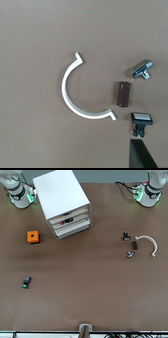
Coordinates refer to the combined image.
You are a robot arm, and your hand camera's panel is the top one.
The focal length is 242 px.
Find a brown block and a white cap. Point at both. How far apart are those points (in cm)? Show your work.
Brown block: pixel (122, 94), depth ≈ 60.4 cm
White cap: pixel (141, 122), depth ≈ 60.7 cm
Gap in the image plane ≈ 8.5 cm
Depth gap = 60.7 - 60.4 = 0.3 cm
Distance = √(gap in the image plane² + depth gap²) = √(8.5² + 0.3²) = 8.5 cm
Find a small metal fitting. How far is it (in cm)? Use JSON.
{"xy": [143, 70], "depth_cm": 59.8}
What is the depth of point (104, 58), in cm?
61.6
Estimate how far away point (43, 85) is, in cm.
63.9
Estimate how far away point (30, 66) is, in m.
0.631
